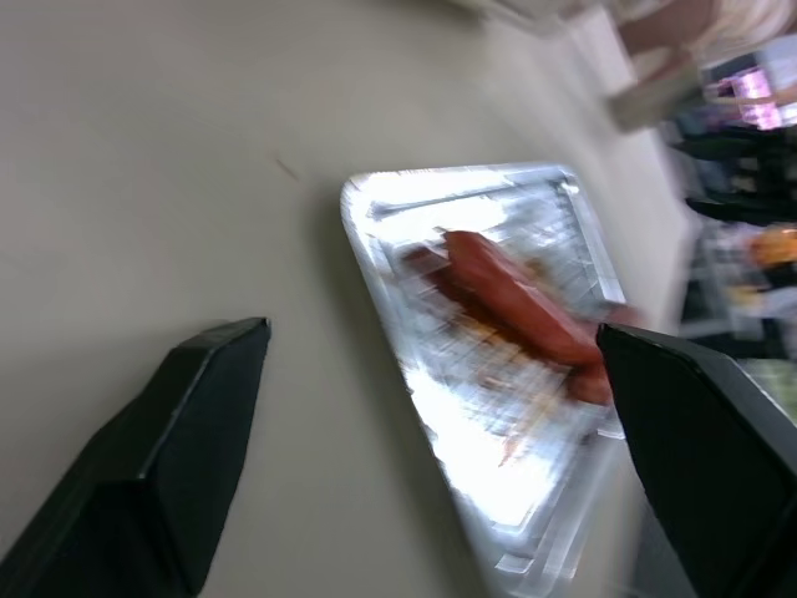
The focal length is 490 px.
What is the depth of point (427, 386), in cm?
13.2
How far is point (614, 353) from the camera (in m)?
0.093
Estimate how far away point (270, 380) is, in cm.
10.4
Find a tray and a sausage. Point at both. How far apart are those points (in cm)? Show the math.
Tray: pixel (521, 451), depth ≈ 16.5 cm
Sausage: pixel (482, 268), depth ≈ 16.0 cm
Difference in the image plane ≈ 6.3 cm
Depth difference = 16.5 - 16.0 = 0.5 cm
Straight-line distance = √(difference in the image plane² + depth difference²) = √(6.3² + 0.5²) = 6.3 cm
